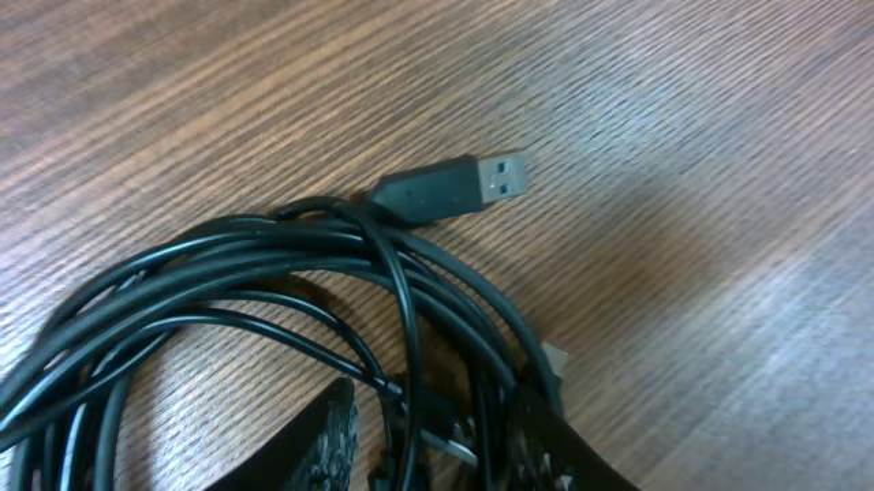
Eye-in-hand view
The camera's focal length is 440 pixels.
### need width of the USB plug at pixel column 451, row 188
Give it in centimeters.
~1.5 cm

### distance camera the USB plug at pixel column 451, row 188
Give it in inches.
~4.5 in

